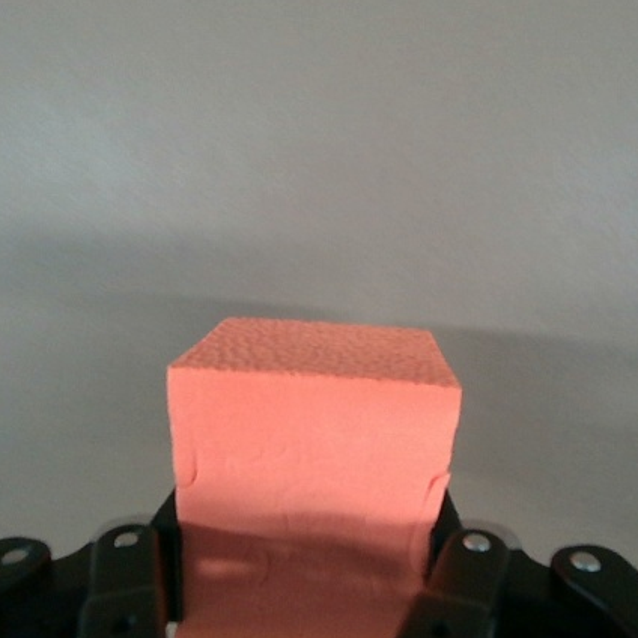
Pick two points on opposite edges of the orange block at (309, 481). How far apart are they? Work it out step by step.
Actual size ~ 5.4 cm
Opposite edges: (176, 481), (447, 481)
Size in pixels = 447 - 176 = 271 px
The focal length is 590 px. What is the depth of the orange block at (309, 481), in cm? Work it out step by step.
Depth = focal length * actual size / size in pixels = 590 * 5.4 / 271 = 11.8 cm
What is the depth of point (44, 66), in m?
0.277
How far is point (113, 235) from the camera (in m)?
0.279
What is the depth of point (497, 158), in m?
0.254
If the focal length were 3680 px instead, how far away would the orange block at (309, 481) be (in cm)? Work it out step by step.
Depth = focal length * actual size / size in pixels = 3680 * 5.4 / 271 = 73.3 cm
